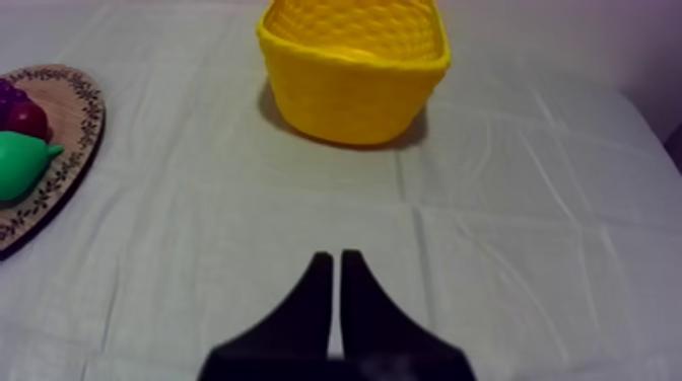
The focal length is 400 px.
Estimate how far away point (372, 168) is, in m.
0.382
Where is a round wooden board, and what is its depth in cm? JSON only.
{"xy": [62, 90], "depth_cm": 35.7}
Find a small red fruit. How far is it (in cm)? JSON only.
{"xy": [26, 120], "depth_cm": 28.4}
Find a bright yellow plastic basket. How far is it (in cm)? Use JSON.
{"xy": [372, 64], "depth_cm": 30.4}
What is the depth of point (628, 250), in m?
0.384
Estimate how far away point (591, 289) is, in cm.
33.6
